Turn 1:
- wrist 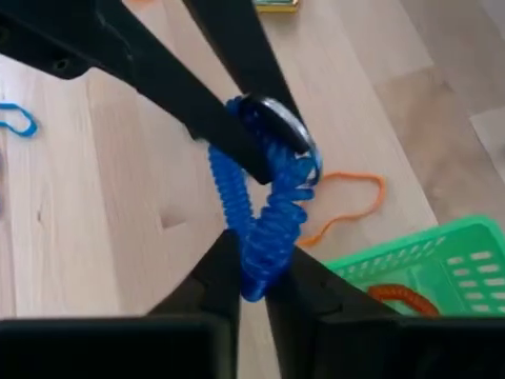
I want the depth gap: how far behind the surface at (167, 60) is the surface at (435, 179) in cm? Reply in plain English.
17.2 centimetres more distance.

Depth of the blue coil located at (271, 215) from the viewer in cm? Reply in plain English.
Looks like 7.8 centimetres.

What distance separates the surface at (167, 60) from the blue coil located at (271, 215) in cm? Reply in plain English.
Roughly 4.0 centimetres in a straight line.

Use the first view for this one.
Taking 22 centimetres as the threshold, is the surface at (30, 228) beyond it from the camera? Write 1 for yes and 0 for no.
1

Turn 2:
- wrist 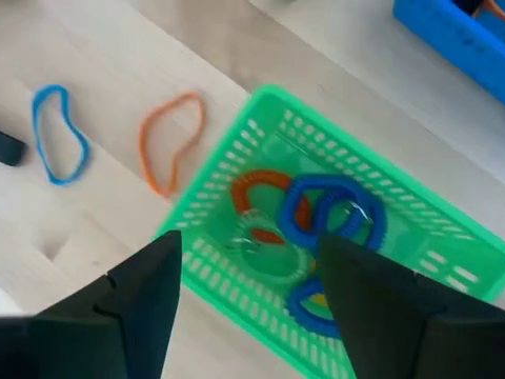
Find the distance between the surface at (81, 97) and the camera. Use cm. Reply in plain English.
Somewhere near 23.7 centimetres.

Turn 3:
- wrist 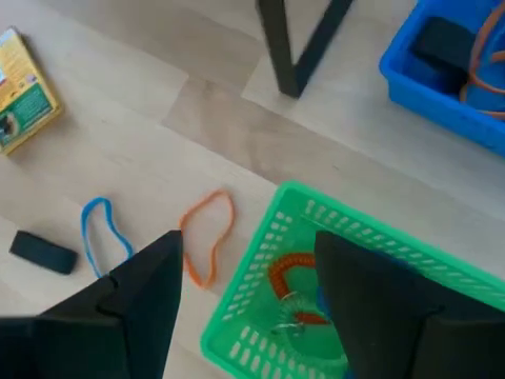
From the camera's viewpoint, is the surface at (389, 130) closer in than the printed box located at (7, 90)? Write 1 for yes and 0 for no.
1

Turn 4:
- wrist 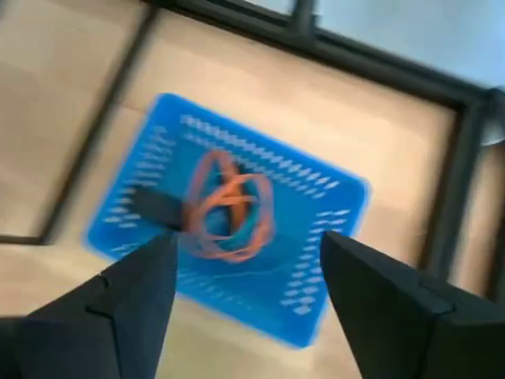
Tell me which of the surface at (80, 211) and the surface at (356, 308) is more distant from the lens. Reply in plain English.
Looks like the surface at (80, 211).

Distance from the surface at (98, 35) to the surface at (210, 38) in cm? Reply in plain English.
9.8 centimetres

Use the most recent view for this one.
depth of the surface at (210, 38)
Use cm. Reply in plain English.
It's roughly 29.9 centimetres from the lens.

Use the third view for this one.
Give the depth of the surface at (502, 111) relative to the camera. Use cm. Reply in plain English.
It's 22.5 centimetres away.

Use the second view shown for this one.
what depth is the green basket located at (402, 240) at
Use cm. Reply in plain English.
Its depth is about 22.7 centimetres.

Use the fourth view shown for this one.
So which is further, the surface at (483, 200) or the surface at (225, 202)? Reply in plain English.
I'd go with the surface at (483, 200).

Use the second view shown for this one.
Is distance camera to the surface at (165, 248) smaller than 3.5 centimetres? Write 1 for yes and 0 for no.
0

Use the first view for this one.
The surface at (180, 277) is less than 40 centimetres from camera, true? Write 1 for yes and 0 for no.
1

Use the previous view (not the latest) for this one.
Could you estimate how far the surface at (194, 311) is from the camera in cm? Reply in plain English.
Looks like 25.3 centimetres.

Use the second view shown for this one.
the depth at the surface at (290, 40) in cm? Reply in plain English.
I'd estimate 22.6 centimetres.

